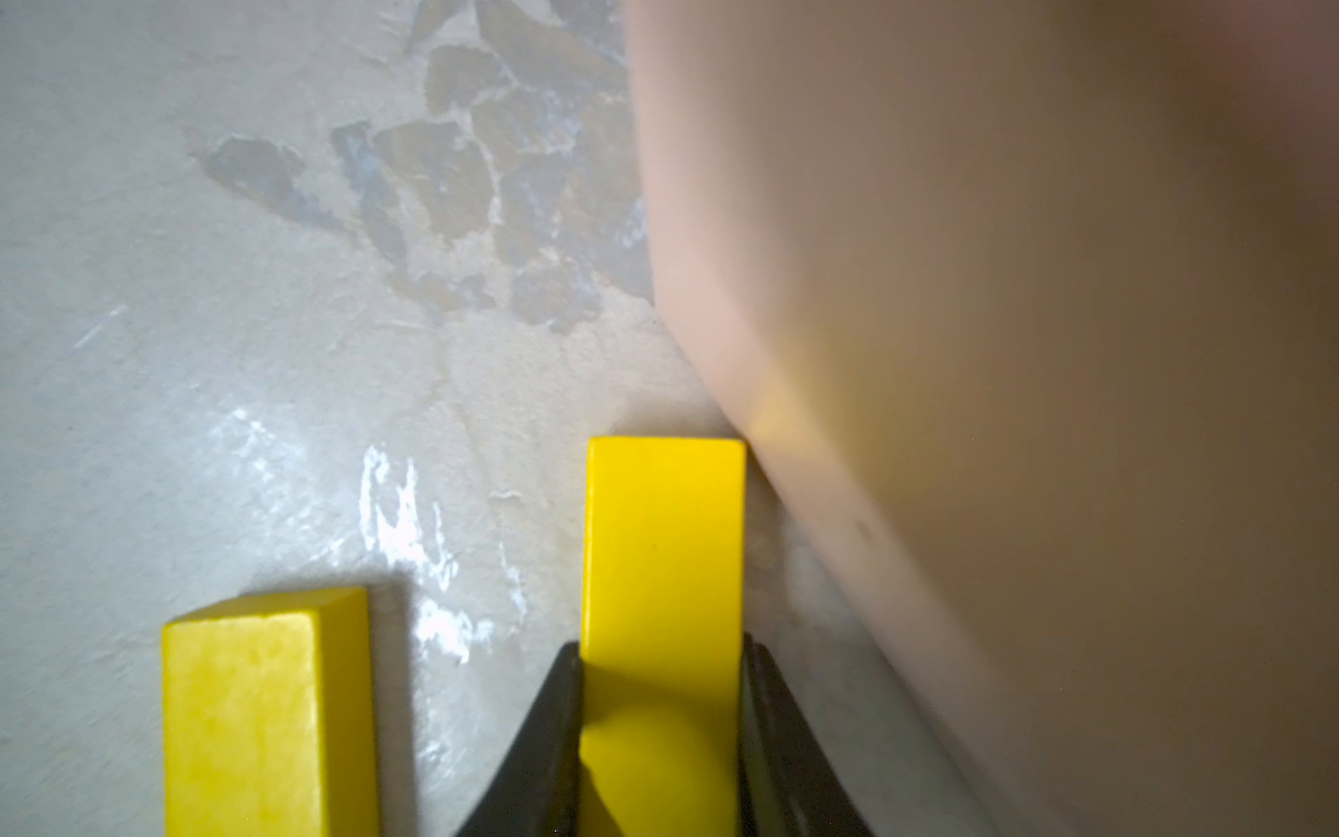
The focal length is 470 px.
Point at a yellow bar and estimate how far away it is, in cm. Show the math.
Pixel: (662, 608)
Edges: (581, 636), (740, 639)
Apparent span = √((740 - 581)² + (639 - 636)²) = 159 px
Real span ≈ 2.7 cm
Depth = focal length · real span / apparent span = 470 · 2.7 / 159 = 8.0 cm
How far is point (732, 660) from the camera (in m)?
0.080
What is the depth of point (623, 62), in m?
0.108
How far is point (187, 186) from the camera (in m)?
0.106
